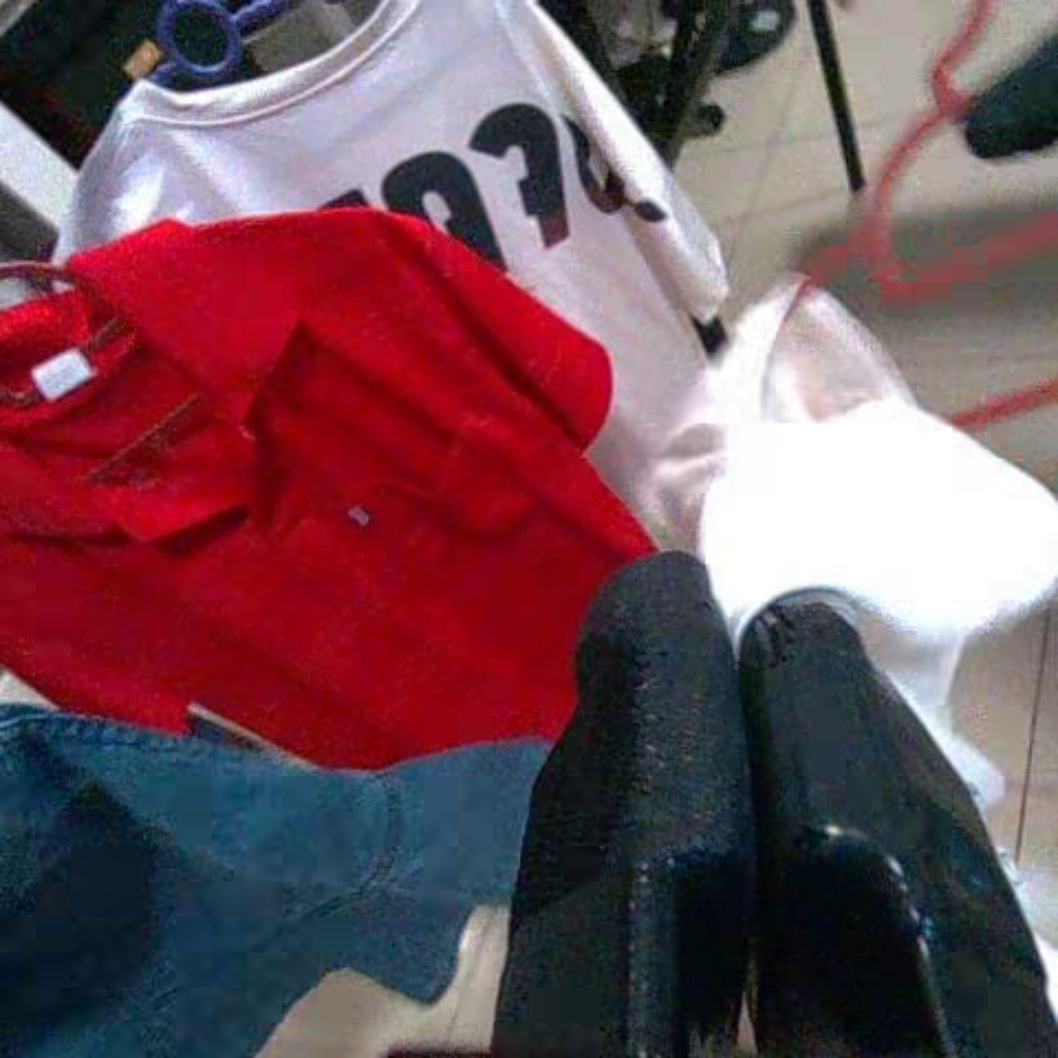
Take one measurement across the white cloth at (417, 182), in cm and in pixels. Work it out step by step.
True size ≈ 39.0 cm
Edge pixels: (209, 90), (715, 314)
Size in the image = √((715 - 209)² + (314 - 90)²) = 553 px
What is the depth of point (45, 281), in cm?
42.2
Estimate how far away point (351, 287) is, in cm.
47.2
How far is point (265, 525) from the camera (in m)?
0.538
